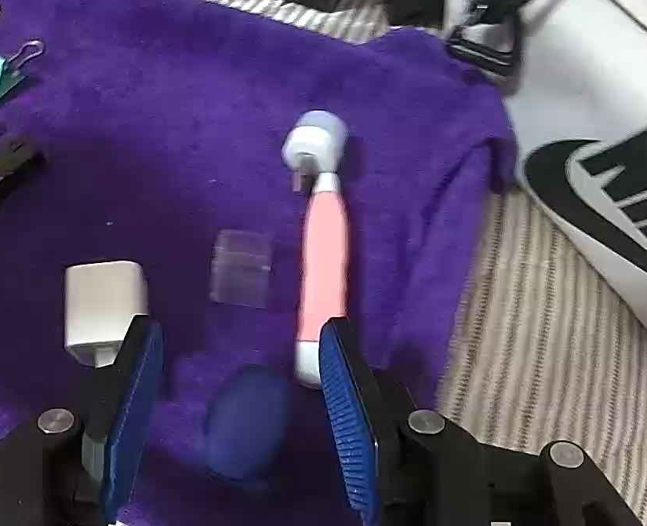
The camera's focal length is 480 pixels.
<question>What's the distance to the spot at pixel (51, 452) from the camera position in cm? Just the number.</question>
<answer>6.5</answer>
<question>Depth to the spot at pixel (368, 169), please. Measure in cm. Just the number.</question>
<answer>21.6</answer>
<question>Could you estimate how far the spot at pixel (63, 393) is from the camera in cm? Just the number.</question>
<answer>15.0</answer>
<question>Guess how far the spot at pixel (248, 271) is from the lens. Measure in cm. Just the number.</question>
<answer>16.1</answer>
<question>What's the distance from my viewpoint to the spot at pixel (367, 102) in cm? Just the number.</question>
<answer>21.6</answer>
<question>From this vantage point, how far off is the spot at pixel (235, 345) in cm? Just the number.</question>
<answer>17.1</answer>
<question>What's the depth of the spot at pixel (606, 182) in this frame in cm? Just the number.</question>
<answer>17.4</answer>
